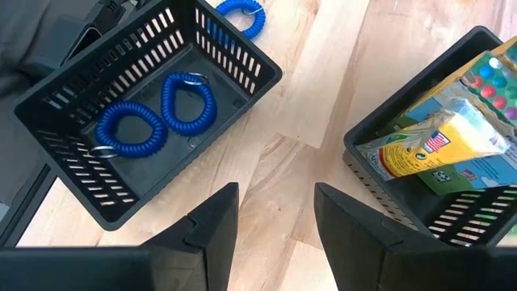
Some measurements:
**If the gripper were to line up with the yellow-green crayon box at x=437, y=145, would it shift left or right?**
Right.

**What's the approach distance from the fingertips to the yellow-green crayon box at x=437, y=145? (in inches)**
Around 1.6 in.

